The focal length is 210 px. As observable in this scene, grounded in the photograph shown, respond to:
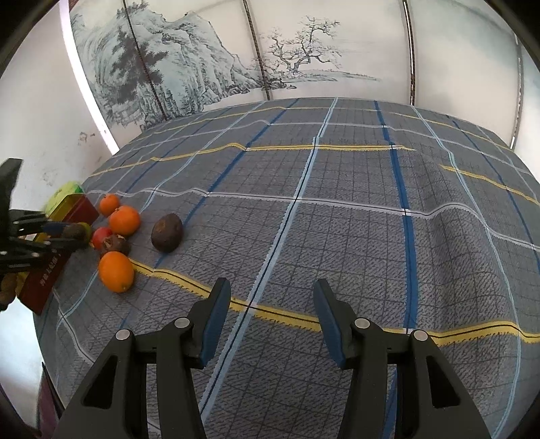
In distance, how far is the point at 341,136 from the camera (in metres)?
0.278

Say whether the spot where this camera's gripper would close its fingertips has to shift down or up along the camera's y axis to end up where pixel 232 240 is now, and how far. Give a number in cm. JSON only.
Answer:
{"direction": "up", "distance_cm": 2.7}

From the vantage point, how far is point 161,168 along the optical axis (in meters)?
0.329

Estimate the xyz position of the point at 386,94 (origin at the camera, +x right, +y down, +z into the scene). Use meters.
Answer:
(0.360, -0.417, 0.471)

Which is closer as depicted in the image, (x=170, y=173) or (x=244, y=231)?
(x=244, y=231)

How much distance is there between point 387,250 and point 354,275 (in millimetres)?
35

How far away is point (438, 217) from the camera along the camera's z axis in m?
0.136

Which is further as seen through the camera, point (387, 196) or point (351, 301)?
point (387, 196)

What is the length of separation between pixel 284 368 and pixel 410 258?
11.5cm

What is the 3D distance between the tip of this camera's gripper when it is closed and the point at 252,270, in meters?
0.026

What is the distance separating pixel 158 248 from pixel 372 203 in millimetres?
201

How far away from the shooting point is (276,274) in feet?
0.473

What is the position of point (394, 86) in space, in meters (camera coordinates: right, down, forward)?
(0.379, -0.435, 0.441)

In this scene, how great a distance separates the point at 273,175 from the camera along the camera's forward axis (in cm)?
23.2

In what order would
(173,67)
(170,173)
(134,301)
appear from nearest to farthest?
(134,301) → (170,173) → (173,67)

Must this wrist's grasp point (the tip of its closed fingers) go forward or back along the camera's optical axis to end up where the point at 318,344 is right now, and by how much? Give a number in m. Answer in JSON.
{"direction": "back", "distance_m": 0.024}

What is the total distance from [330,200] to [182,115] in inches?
33.81

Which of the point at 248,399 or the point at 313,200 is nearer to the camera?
the point at 248,399

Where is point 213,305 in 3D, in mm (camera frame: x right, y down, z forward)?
(-27, 36, 91)

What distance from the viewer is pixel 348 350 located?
0.211ft

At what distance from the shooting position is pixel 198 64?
564 mm

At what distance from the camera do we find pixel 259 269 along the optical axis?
0.491 feet

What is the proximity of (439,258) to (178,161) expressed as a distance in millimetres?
386

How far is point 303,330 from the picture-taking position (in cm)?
11.3

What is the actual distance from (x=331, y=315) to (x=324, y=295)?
15mm

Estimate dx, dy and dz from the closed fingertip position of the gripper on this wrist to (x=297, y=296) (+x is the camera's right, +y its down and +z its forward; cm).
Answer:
(1.7, 0.7, 0.0)

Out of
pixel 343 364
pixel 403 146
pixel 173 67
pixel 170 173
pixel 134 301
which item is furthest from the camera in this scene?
pixel 173 67
